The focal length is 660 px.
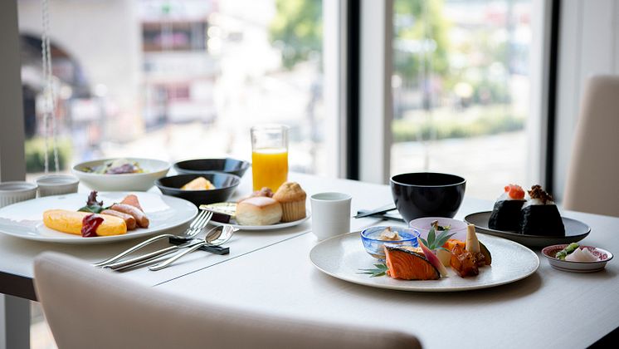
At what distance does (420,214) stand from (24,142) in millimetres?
1060

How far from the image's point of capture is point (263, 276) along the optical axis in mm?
1014

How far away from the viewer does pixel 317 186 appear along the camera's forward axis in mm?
1667

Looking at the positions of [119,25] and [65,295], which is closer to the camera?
[65,295]

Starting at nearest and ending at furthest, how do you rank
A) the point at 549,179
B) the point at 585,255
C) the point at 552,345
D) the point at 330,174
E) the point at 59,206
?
the point at 552,345, the point at 585,255, the point at 59,206, the point at 330,174, the point at 549,179

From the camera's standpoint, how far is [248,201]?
1.28 m

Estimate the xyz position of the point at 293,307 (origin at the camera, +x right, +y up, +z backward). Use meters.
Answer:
(-0.02, -0.18, -0.89)

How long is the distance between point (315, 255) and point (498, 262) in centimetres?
29

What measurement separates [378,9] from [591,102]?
0.92 meters

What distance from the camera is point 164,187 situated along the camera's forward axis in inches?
56.6

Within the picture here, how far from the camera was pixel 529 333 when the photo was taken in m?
0.80

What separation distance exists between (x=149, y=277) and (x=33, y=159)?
1894mm

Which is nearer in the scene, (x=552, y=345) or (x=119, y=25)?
(x=552, y=345)

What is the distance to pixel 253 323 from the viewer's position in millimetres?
508

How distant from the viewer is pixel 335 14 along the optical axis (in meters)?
2.57

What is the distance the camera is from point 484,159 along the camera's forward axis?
12.2 ft

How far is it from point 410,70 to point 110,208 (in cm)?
204

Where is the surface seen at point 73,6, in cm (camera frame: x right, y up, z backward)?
(-121, 86, -342)

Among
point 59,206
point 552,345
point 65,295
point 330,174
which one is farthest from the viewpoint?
point 330,174

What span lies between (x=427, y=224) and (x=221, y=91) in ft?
7.58

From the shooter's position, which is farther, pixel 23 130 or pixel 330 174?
pixel 330 174

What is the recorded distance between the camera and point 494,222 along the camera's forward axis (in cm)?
122

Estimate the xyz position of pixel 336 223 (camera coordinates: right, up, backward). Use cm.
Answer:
(5, -9, -121)
